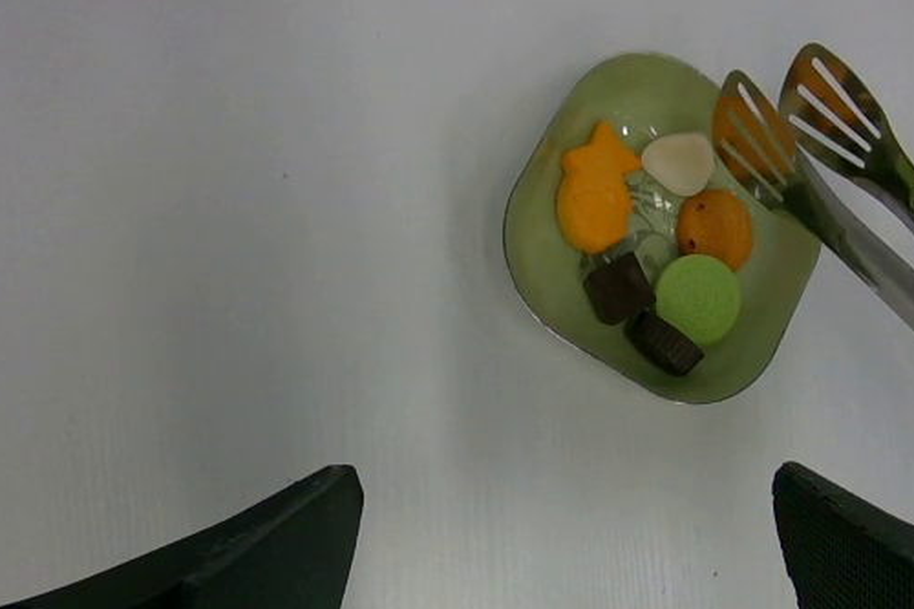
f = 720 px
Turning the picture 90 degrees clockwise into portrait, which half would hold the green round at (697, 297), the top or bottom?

bottom

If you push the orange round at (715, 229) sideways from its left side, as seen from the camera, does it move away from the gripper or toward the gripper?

away from the gripper

